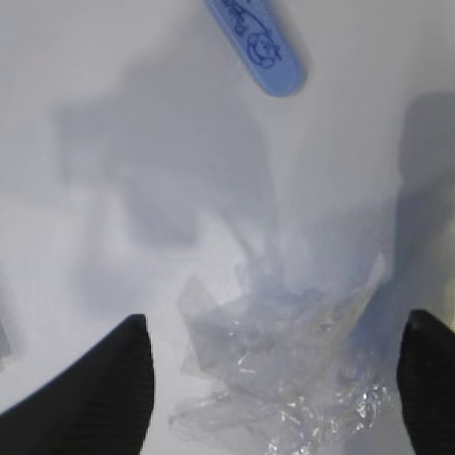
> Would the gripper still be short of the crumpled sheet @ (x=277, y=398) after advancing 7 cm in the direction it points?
No.
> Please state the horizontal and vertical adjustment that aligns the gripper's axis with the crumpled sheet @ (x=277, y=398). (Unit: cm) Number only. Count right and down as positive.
(0, 6)
